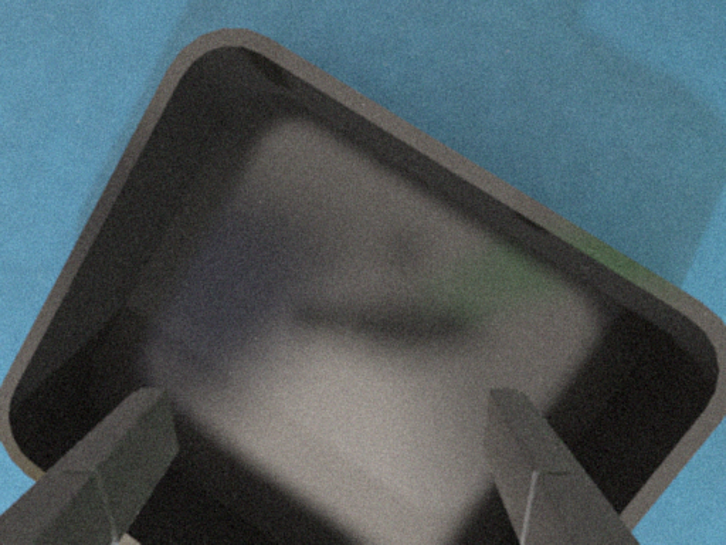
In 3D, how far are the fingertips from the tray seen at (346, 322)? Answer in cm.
7.5cm.
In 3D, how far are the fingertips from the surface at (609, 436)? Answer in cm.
12.9cm.
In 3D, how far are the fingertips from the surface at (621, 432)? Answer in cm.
12.9cm.
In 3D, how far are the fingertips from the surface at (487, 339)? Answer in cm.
9.6cm.
